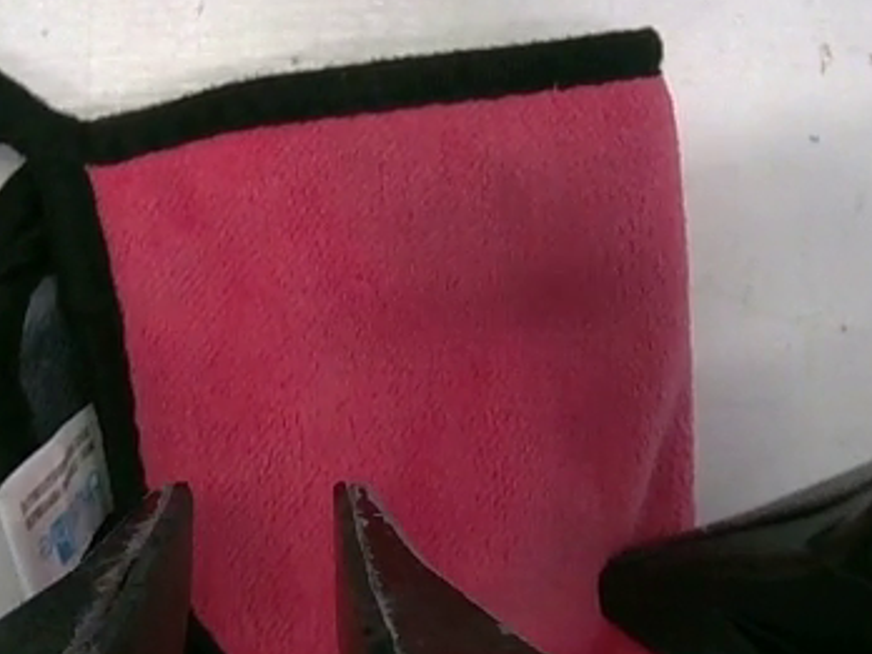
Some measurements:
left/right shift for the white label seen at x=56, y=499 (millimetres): left by 36
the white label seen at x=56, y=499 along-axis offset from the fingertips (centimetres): 1
